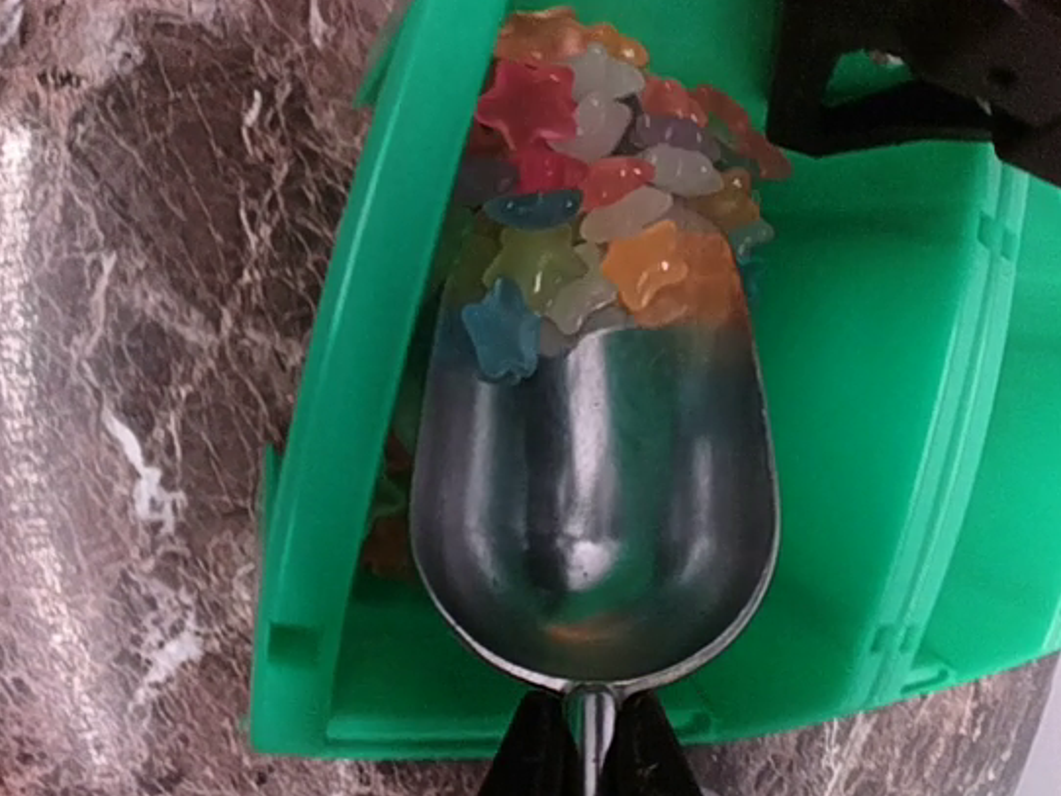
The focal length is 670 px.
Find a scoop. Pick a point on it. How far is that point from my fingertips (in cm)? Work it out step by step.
Where the fingertips would meet: at (586, 718), depth ≈ 9.4 cm
Scoop: at (596, 495), depth ≈ 10.9 cm
Forward = object depth − fingertip depth = 10.9 − 9.4 = 1.5 cm
Right of the fingertips ≈ 0.2 cm
Down from the fingertips ≈ -3.3 cm
Distance = √(forward² + right² + down²) = √(1.5² + 0.2² + (-3.3)²) = 3.6 cm
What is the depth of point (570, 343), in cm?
11.9
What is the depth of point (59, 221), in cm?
11.5
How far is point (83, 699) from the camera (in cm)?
12.3
